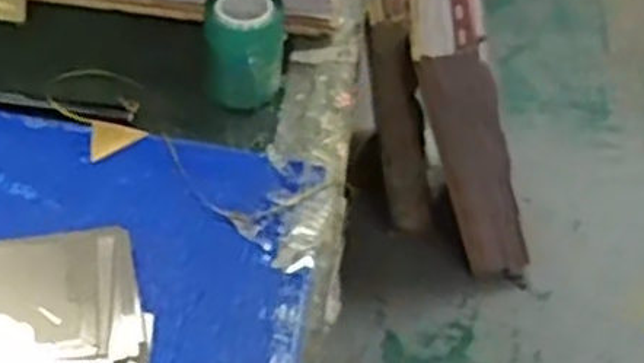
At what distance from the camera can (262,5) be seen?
57.5 centimetres

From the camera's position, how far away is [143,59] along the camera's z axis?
2.068ft

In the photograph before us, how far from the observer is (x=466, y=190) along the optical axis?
4.325 ft

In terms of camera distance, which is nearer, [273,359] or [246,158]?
[273,359]

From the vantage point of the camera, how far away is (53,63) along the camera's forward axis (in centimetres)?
61.3

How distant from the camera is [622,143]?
5.450 feet

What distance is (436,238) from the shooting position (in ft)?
4.717

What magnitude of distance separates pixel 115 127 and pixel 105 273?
0.120 metres

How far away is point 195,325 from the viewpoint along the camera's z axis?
1.612 ft

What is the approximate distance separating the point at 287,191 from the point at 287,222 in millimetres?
22

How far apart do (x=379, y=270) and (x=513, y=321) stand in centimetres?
20.1

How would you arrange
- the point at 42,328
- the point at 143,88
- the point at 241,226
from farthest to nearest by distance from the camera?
the point at 143,88
the point at 241,226
the point at 42,328

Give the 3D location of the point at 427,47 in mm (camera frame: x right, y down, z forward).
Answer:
(127, -164, 1177)

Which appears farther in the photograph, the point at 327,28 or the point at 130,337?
the point at 327,28

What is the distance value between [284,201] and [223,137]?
0.069 m

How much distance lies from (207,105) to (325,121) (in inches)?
3.06

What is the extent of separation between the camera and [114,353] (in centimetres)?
46.7

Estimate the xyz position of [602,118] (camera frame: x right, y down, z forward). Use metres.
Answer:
(0.473, -0.108, 1.687)

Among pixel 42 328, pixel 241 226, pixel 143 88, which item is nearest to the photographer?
pixel 42 328

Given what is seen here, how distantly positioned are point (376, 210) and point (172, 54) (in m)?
0.825

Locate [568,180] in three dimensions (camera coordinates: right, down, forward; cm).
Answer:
(39.2, -0.3, 158.5)

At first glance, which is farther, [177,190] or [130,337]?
[177,190]

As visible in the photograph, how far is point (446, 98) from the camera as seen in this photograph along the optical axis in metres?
1.174
